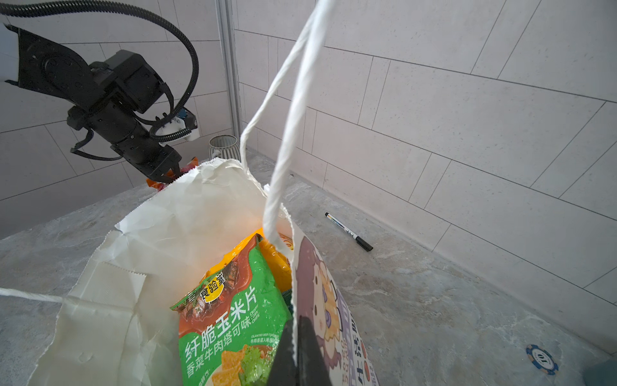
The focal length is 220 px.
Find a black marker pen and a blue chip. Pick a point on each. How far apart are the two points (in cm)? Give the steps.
Black marker pen: at (354, 235), depth ≈ 51.3 cm
Blue chip: at (542, 359), depth ≈ 35.8 cm
Difference across the image ≈ 32.1 cm
Depth difference = 51.3 − 35.8 = 15.5 cm
Distance = √(difference across the image² + depth difference²) = √(32.1² + 15.5²) = 35.6 cm
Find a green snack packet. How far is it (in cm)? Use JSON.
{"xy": [230, 320], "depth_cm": 18.7}
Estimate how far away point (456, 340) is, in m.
0.370
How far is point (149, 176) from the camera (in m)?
0.404
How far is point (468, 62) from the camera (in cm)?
35.4
